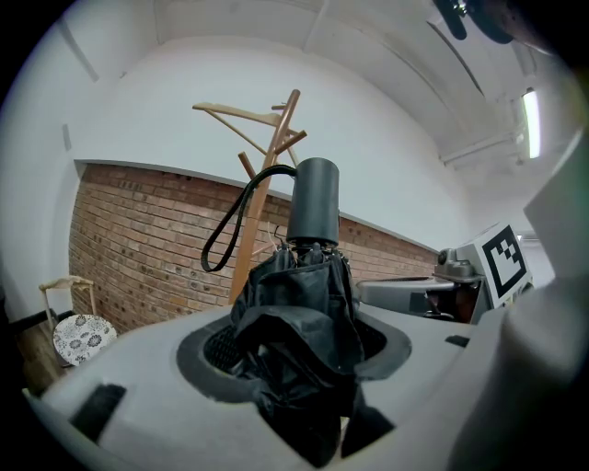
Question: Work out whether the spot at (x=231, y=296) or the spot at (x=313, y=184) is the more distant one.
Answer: The spot at (x=231, y=296).

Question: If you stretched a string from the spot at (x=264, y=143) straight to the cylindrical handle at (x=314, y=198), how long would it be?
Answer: Roughly 734 millimeters.

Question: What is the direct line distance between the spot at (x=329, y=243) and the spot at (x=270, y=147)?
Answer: Roughly 354 millimeters.

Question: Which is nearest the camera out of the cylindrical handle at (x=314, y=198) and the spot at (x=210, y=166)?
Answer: The cylindrical handle at (x=314, y=198).

